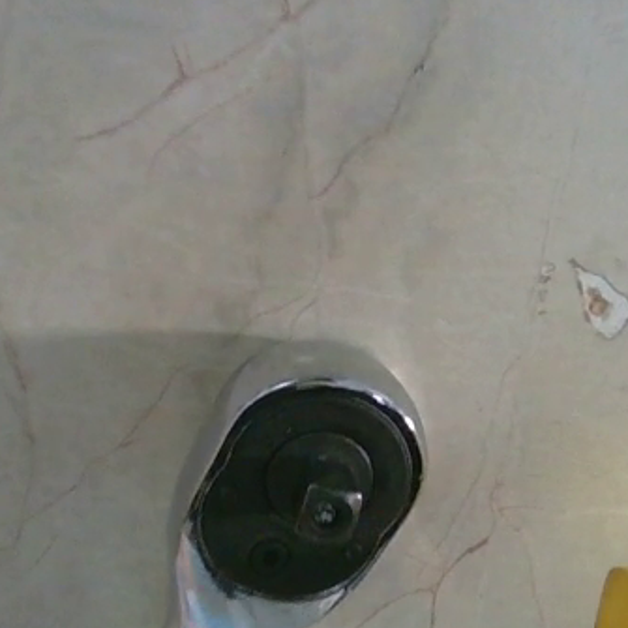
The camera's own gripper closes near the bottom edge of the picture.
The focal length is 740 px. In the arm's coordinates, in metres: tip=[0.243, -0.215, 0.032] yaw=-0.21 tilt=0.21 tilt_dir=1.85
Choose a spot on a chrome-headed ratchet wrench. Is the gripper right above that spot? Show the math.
Chrome-headed ratchet wrench: pixel (304, 508)
Where the gripper would land: (290, 610)
Error right in the image ≈ 0.002 m
Error up in the image ≈ 0.016 m
Image right, in the arm's axes = (cos(yaw), sin(yaw)) = (cos(-0.21), sin(-0.21)) = (0.978, -0.208)
Image up, in the arm's axes = (-sin(yaw), cos(yaw)) = (0.208, 0.978)
Move = error right × image right + error up × image up = 0.002 × (0.978, -0.208) + 0.016 × (0.208, 0.978) = (0.005, 0.015) m
New position = tip + move = (0.243, -0.215) + (0.005, 0.015) = (0.248, -0.200) m
Distance to move = √(0.005² + 0.015²) = 0.016 m
Lined up (within 0.02 m)? 0.016 < 0.02, so yes
